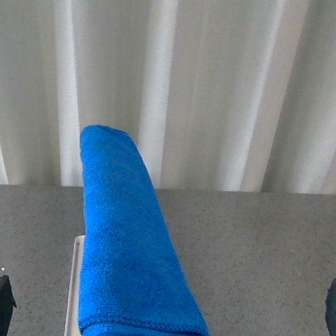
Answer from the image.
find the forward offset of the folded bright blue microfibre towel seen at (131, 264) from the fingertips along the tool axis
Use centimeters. 17.5 centimeters
